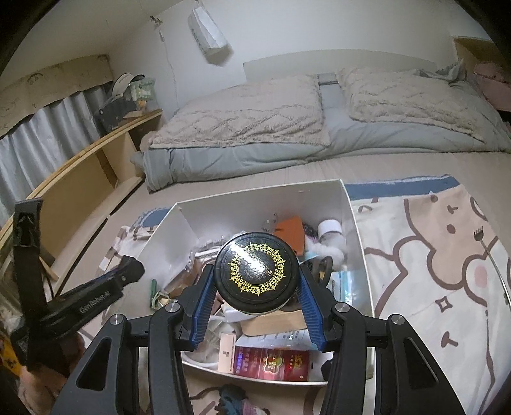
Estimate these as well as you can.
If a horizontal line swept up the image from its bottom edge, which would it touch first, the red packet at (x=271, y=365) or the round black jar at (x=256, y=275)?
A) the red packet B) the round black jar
A

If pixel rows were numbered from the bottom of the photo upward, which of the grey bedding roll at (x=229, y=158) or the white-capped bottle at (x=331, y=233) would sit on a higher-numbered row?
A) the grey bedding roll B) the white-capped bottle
A

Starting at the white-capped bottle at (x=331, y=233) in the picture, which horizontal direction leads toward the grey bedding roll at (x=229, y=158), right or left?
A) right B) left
B

